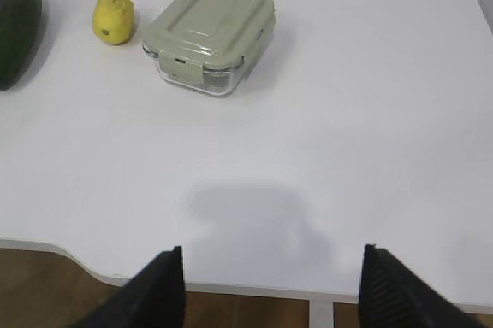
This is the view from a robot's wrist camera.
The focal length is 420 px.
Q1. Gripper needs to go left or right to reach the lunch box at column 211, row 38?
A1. Left

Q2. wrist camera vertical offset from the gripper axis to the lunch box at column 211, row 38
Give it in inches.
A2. 1.5 in up

